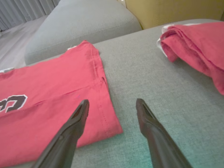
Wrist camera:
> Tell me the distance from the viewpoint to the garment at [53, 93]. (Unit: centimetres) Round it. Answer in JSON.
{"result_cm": 19}
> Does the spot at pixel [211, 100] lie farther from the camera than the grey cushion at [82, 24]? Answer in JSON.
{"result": false}
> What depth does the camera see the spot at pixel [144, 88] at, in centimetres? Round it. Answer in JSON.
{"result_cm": 16}
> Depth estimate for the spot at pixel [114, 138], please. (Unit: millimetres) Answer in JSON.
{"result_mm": 120}
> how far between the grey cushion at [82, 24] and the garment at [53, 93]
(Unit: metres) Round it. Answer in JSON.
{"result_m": 0.43}
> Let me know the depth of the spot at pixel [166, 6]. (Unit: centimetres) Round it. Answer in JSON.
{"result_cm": 42}
